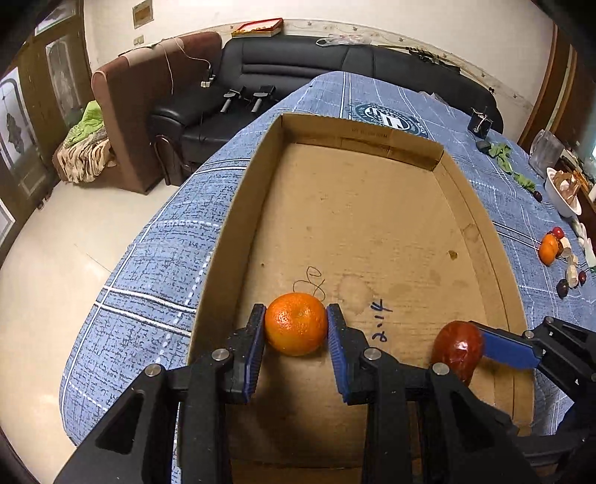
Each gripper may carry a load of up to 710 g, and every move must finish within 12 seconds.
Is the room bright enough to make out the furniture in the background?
Yes, the room is well lit and the sofas behind the table are easy to see.
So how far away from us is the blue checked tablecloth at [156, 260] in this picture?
14.3 centimetres
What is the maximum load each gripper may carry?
710 g
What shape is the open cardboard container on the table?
It is a shallow rectangle with low raised sides.
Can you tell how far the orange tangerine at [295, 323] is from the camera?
10.3 centimetres
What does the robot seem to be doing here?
Picking up or placing fruit
